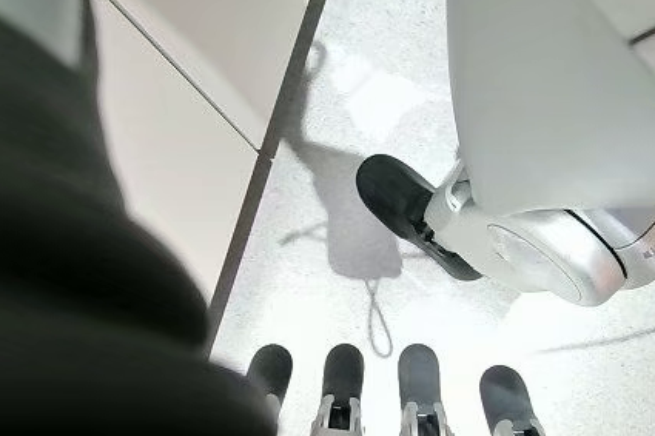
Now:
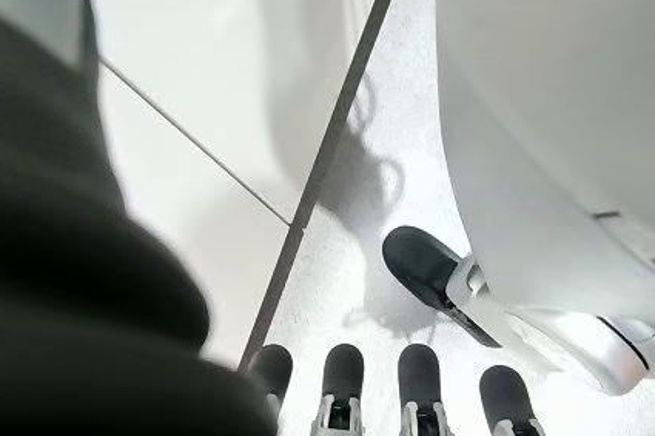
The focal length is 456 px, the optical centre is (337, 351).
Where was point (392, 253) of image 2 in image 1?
[366, 184]
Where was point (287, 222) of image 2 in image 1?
[256, 148]
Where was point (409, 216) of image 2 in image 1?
[383, 144]
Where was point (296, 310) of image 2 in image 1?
[268, 245]
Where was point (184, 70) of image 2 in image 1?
out of view
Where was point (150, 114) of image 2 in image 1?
[108, 13]
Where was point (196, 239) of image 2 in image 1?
[163, 162]
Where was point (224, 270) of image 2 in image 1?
[193, 199]
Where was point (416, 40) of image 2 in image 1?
out of view
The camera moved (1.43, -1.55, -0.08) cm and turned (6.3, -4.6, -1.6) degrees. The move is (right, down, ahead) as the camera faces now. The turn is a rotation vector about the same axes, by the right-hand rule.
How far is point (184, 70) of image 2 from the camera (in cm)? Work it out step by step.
In image 1: out of view, so can't triangulate
Depth ≈ 29.4 cm
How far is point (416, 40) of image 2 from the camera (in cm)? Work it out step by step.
In image 1: out of view, so can't triangulate
Depth ≈ 54.2 cm
